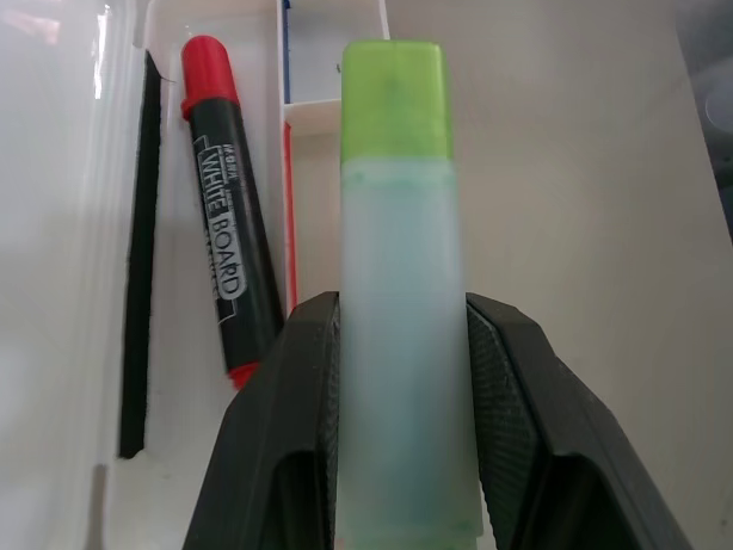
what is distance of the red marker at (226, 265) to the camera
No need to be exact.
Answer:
5 in
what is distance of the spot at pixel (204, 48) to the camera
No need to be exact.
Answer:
6 in
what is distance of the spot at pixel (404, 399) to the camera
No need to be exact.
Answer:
3 in
